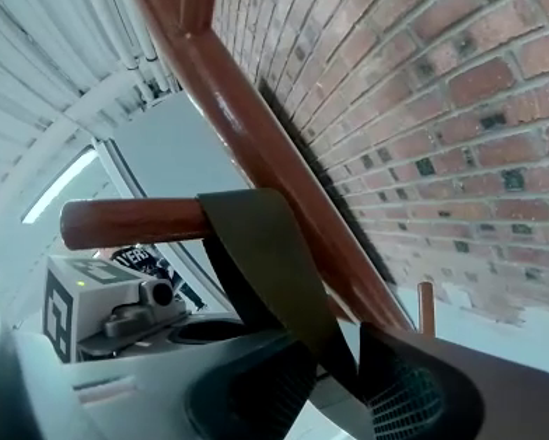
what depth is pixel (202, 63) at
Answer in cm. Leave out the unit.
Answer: 9.7
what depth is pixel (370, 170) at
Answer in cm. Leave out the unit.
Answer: 54.6
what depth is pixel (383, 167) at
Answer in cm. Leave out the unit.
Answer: 49.1
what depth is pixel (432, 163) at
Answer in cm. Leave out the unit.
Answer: 34.6
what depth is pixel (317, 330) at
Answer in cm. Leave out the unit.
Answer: 9.1
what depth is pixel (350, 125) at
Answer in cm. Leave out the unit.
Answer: 50.4
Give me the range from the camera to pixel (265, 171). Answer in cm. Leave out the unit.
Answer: 10.9
